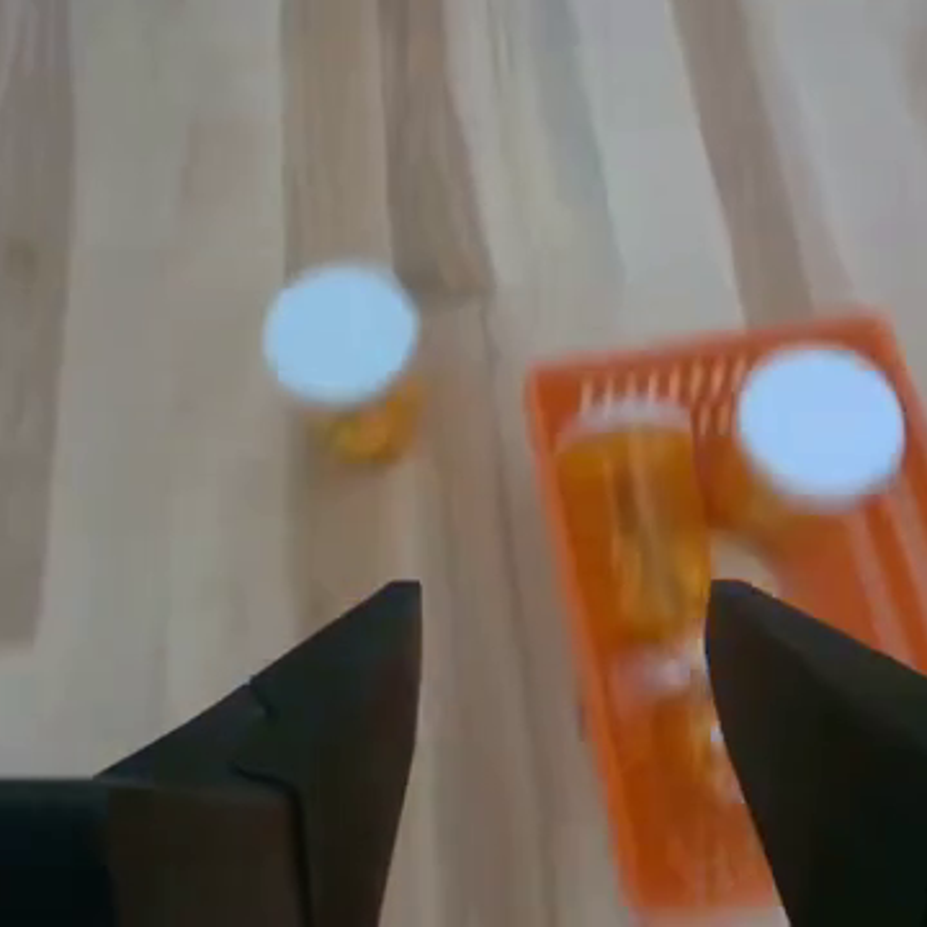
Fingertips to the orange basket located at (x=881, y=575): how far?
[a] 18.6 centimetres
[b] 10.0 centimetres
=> [a] 18.6 centimetres
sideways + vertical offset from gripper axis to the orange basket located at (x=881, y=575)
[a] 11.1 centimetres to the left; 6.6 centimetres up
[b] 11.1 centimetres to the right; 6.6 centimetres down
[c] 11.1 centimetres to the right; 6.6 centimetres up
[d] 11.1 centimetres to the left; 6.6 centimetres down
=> [b] 11.1 centimetres to the right; 6.6 centimetres down
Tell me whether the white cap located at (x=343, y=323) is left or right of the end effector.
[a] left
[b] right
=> [a] left
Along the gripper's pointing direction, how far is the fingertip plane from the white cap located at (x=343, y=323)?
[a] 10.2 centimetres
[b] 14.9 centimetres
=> [b] 14.9 centimetres
